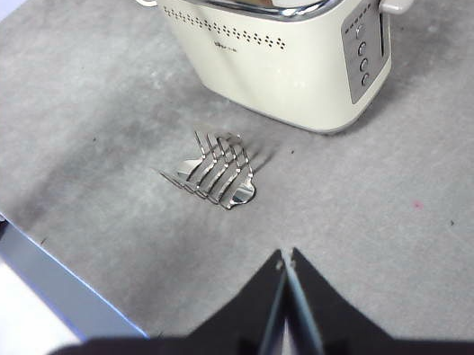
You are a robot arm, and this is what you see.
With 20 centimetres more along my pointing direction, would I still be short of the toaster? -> yes
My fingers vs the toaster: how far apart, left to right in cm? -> right by 0.8
